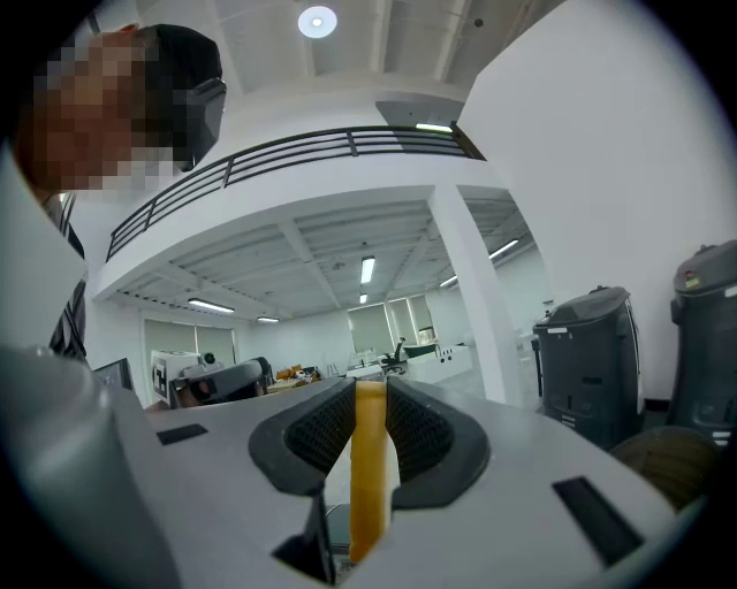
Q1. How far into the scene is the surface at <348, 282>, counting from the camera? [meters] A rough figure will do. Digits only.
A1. 4.16

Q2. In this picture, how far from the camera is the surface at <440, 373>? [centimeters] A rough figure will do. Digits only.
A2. 355

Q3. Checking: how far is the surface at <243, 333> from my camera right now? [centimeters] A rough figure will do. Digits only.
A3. 520

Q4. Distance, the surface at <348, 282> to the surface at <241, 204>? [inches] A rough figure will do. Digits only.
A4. 121

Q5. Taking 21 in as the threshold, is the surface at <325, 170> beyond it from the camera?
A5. yes

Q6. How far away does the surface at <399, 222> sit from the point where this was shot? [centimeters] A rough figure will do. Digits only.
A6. 226

